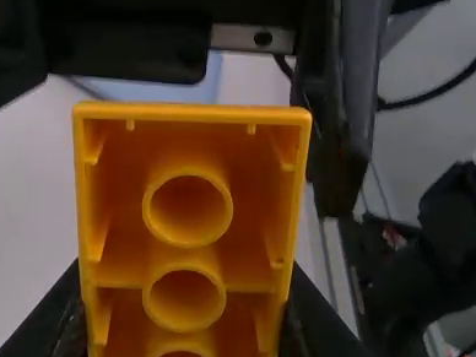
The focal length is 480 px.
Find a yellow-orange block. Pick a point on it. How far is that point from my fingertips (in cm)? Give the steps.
Where the fingertips would meet: pixel (174, 282), depth ≈ 9.5 cm
Yellow-orange block: pixel (190, 190), depth ≈ 7.9 cm
Forward = object depth - fingertip depth = 7.9 - 9.5 = -1.6 cm
Right of the fingertips ≈ 0.3 cm
Down from the fingertips ≈ -2.1 cm
Distance = sqrt(forward^2 + right^2 + down^2) = sqrt((-1.6)^2 + 0.3^2 + (-2.1)^2) = 2.7 cm
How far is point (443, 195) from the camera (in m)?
0.388
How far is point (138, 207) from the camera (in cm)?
7.9
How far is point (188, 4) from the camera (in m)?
0.147
